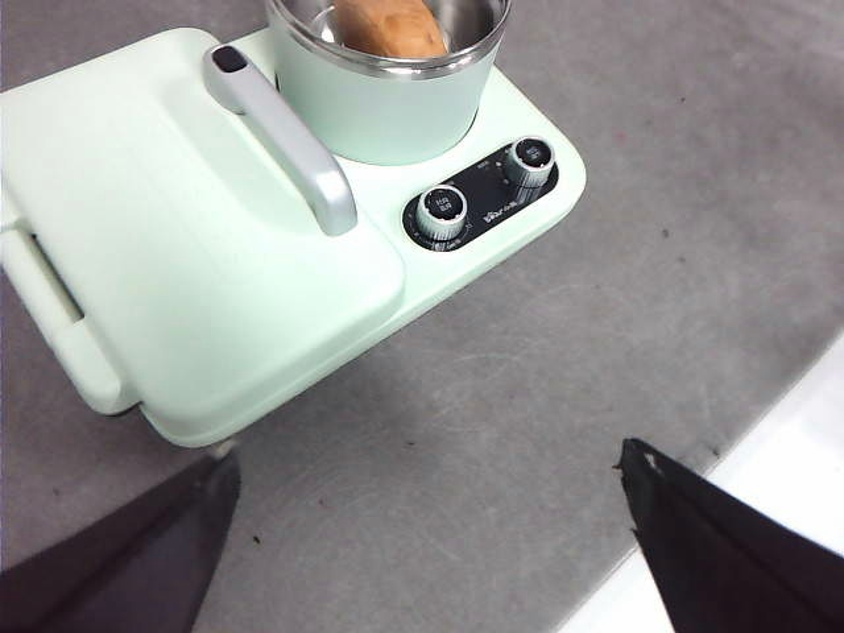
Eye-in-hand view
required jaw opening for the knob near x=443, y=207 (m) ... 0.032
